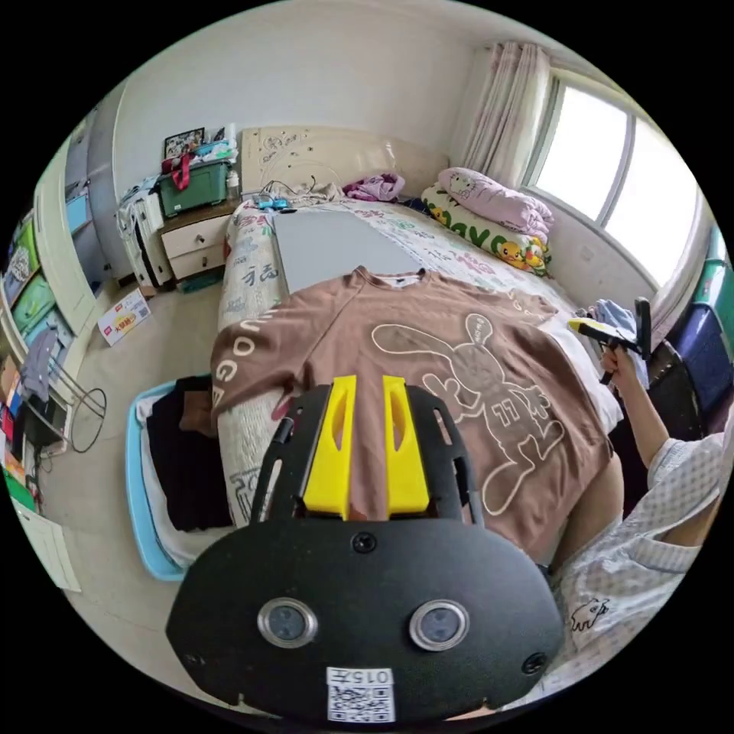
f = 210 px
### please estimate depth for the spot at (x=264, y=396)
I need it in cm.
41.5 centimetres

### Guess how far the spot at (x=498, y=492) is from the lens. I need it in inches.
13.3 inches

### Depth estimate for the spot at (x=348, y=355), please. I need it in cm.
48.9 centimetres

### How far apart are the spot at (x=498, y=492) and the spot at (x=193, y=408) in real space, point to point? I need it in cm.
85.7 centimetres

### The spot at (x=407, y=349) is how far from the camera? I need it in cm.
53.3 centimetres

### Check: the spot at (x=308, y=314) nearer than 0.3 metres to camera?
no

